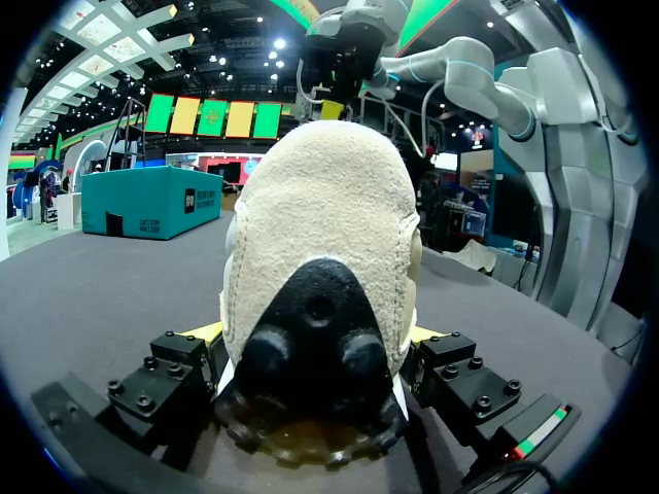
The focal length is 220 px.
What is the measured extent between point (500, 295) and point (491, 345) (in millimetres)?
161

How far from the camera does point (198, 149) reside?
4502mm

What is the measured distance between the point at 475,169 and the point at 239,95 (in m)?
6.085

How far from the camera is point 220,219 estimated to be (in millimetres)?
637

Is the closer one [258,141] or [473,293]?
[473,293]

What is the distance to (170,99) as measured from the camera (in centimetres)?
383.4

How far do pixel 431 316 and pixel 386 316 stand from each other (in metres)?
0.169

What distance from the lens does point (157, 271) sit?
0.208 meters

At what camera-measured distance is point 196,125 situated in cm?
426.2

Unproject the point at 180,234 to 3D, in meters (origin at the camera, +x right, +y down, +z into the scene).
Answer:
(-0.303, -0.027, 0.395)

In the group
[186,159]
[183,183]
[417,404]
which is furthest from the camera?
[186,159]

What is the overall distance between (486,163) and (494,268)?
14.605 ft

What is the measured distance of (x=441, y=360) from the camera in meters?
0.062

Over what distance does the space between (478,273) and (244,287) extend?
439 mm

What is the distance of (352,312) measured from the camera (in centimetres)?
5.1

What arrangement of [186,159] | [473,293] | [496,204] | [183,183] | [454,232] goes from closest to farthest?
1. [473,293]
2. [183,183]
3. [496,204]
4. [454,232]
5. [186,159]

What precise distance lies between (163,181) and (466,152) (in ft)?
19.434

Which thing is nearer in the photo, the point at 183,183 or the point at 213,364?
the point at 213,364

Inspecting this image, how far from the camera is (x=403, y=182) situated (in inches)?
2.39

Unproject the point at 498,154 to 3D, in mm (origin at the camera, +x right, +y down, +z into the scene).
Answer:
(1255, -655, 1070)

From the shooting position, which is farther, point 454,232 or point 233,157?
point 233,157

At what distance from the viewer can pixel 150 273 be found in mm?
199

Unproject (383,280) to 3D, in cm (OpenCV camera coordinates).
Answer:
(1.6, 0.9, 5.5)
